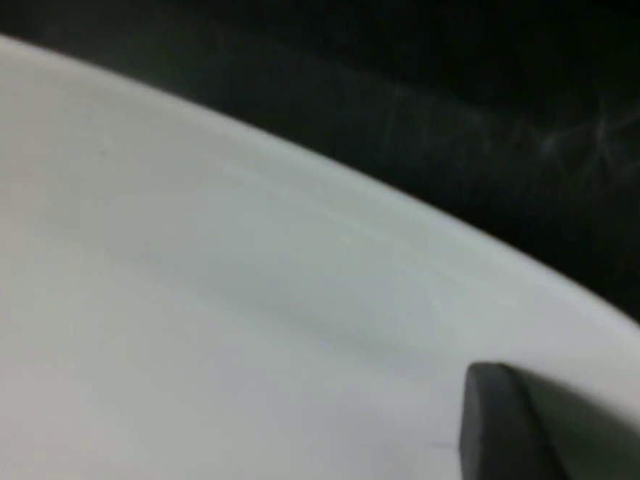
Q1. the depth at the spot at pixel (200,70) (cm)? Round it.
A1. 13

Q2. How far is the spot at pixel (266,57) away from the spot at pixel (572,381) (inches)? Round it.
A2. 3

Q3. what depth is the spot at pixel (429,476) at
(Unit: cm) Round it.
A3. 12

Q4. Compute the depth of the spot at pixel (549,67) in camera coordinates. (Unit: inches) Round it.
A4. 4

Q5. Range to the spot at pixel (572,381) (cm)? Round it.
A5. 10

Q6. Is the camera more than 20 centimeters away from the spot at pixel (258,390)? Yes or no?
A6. no

